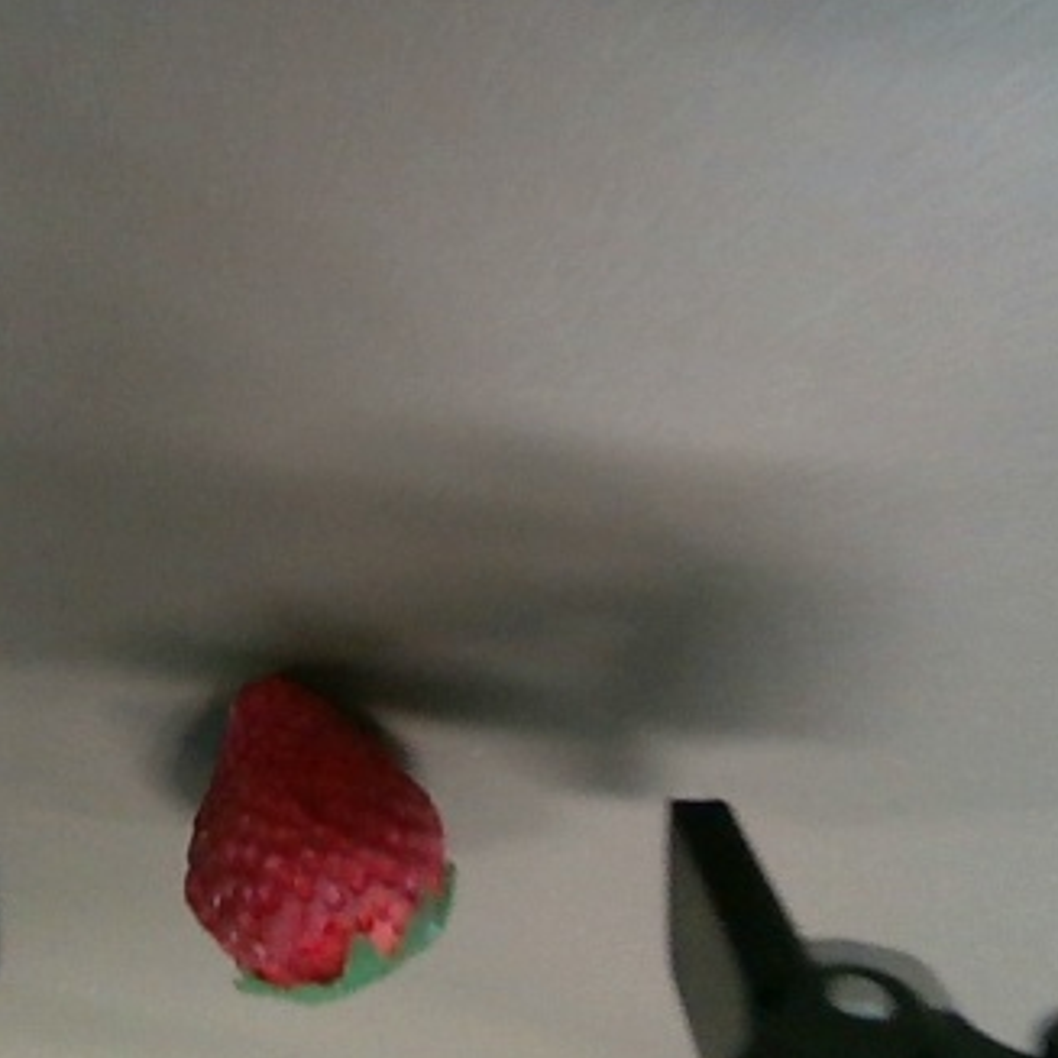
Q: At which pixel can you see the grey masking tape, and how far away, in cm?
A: No grey masking tape visible.
